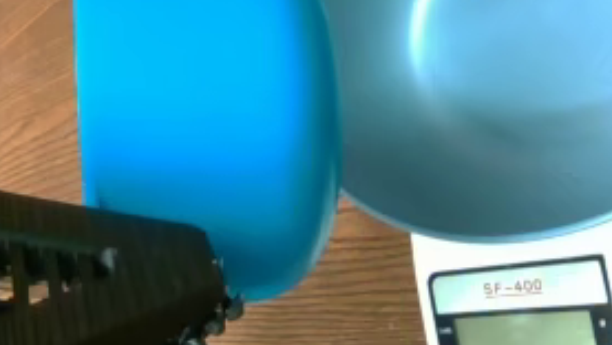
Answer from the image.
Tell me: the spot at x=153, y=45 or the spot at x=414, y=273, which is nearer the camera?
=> the spot at x=153, y=45
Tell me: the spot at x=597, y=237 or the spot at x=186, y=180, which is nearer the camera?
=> the spot at x=186, y=180
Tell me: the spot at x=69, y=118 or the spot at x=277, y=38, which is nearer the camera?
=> the spot at x=277, y=38
